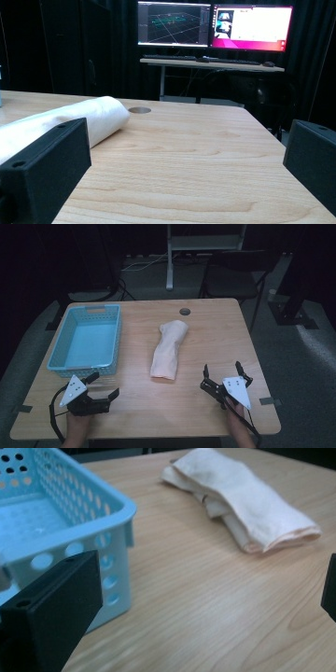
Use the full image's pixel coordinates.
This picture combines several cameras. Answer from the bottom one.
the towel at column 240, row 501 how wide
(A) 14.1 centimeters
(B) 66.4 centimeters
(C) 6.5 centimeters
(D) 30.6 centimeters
C

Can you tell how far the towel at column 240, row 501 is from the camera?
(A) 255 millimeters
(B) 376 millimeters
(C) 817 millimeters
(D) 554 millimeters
A

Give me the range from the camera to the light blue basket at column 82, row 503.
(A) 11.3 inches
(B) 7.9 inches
B

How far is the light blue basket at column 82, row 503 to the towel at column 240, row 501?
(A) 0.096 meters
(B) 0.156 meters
B

